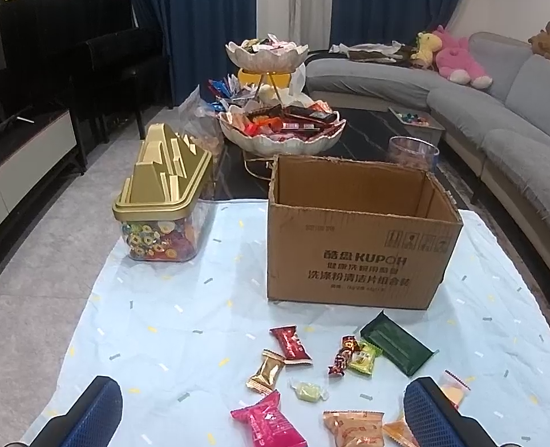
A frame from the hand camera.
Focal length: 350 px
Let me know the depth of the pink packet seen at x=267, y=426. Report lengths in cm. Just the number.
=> 29.6
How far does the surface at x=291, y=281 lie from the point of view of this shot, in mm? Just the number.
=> 441
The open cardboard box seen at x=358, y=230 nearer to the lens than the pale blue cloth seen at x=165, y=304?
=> yes
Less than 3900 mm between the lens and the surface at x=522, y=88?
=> yes
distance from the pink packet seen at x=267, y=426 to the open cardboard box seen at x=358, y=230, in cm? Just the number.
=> 23.1
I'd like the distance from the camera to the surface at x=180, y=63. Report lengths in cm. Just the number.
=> 253.8
